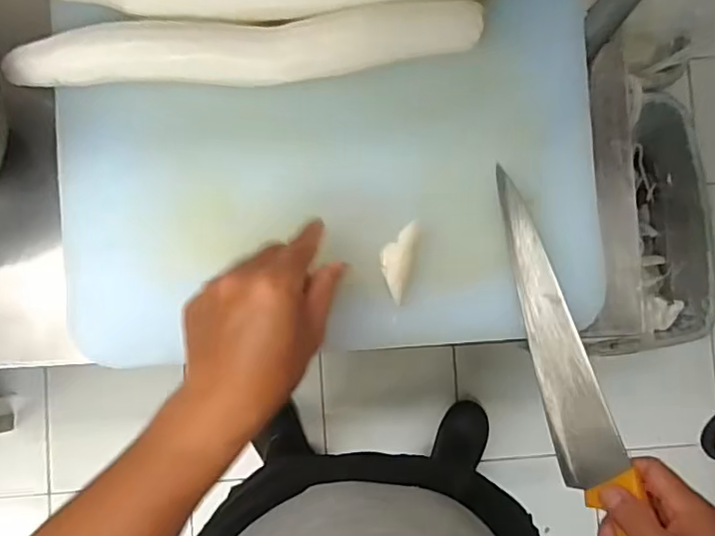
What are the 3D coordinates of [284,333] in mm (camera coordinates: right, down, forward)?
(-41, 38, 320)

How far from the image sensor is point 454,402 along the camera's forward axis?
127.8 centimetres

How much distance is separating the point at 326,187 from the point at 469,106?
4.85 inches

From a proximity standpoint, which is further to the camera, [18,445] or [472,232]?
[18,445]

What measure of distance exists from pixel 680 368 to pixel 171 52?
1360mm

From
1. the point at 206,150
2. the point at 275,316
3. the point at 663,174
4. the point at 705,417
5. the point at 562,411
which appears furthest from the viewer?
the point at 705,417

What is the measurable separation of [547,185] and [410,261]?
0.12 meters

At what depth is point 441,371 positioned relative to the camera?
129.2 centimetres

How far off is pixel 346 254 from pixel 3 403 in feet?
4.02

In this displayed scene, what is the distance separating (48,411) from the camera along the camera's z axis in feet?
4.30

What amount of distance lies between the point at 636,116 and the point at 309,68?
24.39 inches

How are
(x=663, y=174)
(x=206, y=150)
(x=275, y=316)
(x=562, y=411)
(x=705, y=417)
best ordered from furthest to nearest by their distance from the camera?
(x=705, y=417), (x=663, y=174), (x=206, y=150), (x=562, y=411), (x=275, y=316)

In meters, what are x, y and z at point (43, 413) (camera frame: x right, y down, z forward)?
(-0.711, 0.338, 1.317)

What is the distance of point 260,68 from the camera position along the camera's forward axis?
0.41m

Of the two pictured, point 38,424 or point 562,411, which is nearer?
point 562,411

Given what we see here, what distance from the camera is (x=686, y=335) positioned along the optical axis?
78.9 centimetres

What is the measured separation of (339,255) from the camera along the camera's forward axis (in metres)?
0.45

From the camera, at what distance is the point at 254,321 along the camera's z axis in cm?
31.3

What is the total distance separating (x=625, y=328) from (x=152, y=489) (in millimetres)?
365

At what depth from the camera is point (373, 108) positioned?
42.9 cm

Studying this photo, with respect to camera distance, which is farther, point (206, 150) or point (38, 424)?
point (38, 424)

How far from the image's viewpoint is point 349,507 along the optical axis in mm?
352

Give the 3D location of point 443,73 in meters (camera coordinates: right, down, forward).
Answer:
(0.065, -0.141, 0.424)
